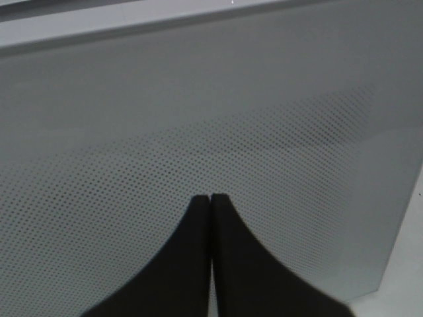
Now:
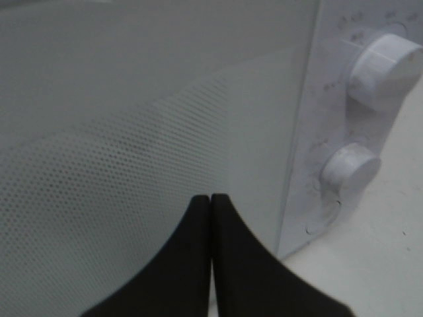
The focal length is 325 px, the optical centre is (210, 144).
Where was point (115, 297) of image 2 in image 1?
on the gripper
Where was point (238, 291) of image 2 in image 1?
on the gripper
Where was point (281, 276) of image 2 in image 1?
on the gripper
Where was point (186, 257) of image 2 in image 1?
on the gripper
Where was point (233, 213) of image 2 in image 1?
on the gripper
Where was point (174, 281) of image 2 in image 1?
on the gripper
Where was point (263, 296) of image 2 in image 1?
on the gripper
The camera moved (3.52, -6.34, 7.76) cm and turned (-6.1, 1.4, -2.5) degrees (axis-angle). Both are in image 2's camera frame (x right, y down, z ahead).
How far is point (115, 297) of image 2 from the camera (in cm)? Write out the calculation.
Same point in image 1: it moves with the camera, so can't triangulate
Depth ≈ 6.3 cm
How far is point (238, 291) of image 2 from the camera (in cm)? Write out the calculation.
Same point in image 1: it moves with the camera, so can't triangulate
Depth ≈ 6.4 cm
